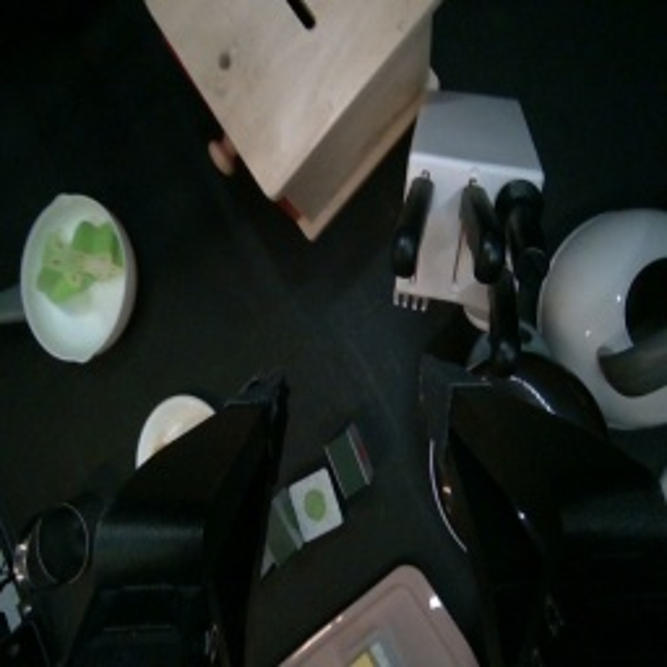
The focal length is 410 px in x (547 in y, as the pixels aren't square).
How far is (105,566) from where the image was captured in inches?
2.72

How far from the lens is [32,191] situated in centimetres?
42.0

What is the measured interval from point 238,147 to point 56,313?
0.843 feet

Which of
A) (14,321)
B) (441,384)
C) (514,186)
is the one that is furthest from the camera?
(14,321)

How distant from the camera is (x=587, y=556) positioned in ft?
0.231

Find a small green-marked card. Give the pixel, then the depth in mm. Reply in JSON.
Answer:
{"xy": [313, 498], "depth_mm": 343}

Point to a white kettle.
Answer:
(613, 282)

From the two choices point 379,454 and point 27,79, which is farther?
point 27,79

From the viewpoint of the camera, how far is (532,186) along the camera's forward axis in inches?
8.08

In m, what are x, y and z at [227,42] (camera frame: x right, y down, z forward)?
(-0.070, -0.141, 0.265)

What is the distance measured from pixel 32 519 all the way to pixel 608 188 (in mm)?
535

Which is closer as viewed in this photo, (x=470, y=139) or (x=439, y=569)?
(x=470, y=139)

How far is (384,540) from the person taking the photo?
13.86 inches

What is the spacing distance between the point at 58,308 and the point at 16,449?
12.8cm

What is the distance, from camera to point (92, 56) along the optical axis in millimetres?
410

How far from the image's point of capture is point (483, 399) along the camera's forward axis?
0.356 feet

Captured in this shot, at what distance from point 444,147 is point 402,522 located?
234 mm

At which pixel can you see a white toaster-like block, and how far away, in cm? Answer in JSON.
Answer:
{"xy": [470, 162], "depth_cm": 21.3}

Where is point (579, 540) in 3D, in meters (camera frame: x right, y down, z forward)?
(0.043, 0.027, 0.071)

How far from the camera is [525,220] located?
19.5cm
